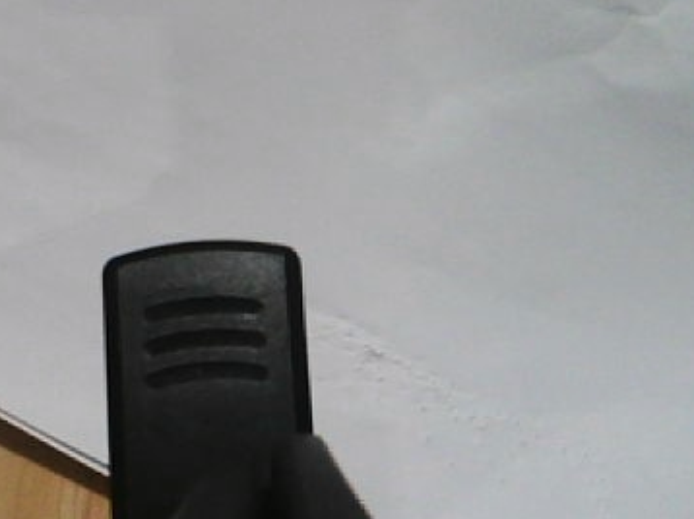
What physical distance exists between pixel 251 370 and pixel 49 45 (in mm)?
177

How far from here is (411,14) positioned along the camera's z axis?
30.1cm

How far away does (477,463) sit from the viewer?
23.1 centimetres

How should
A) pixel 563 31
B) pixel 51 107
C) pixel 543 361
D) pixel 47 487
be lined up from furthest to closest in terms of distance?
1. pixel 563 31
2. pixel 51 107
3. pixel 543 361
4. pixel 47 487

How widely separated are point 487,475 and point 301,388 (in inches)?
3.84

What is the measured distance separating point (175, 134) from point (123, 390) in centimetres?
14.0

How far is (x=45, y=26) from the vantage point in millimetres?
286

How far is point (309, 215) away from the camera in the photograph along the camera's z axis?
0.261 metres

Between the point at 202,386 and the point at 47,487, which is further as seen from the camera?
the point at 47,487

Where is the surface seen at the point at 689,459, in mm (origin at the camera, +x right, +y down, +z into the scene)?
(81, 48, 235)

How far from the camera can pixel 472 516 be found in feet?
0.736

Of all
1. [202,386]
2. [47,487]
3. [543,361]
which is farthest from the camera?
[543,361]

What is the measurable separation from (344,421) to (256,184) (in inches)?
2.89

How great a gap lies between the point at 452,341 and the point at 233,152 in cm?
8.3

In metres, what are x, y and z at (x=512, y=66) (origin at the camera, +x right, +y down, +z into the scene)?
(0.050, -0.059, 0.296)

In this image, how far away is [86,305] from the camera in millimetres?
240

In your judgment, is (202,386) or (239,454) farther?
(202,386)

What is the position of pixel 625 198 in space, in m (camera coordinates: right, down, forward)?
(0.077, -0.017, 0.275)

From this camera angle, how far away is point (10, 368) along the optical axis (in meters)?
0.229

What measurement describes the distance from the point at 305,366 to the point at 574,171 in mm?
154

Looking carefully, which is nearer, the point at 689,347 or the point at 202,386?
the point at 202,386

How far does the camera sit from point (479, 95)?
0.954 feet

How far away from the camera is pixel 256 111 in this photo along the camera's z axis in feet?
0.918
